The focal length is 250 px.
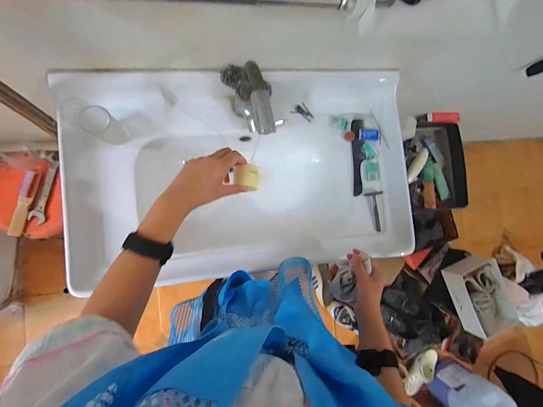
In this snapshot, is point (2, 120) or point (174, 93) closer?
point (174, 93)

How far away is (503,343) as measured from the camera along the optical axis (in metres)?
1.35

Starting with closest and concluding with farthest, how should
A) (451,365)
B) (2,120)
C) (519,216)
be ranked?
(2,120) → (451,365) → (519,216)

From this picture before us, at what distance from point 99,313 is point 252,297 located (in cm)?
24.4

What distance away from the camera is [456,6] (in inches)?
16.12

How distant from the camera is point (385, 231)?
26.10 inches

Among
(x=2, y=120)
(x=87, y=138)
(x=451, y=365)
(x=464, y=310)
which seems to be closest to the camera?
(x=87, y=138)

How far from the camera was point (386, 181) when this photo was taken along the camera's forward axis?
2.193 ft

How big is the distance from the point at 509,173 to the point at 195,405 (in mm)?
1744

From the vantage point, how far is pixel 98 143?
563mm

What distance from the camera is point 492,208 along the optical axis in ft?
4.25

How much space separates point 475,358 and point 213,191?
166.1 cm

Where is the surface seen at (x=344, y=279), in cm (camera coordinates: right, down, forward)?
(15.3, 15.9, 53.1)

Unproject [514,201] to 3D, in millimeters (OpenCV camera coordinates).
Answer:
(1312, -12, 1370)

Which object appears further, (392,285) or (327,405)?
(392,285)

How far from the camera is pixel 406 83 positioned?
25.57 inches

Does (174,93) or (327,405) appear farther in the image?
(174,93)

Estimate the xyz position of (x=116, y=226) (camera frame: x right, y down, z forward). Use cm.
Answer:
(-35.2, 5.1, 57.6)

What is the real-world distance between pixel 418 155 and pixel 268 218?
27.29 inches

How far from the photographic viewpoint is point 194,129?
63.2 cm

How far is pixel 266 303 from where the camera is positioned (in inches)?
18.34

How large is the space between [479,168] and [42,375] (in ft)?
5.84

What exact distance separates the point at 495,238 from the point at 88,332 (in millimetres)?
1688
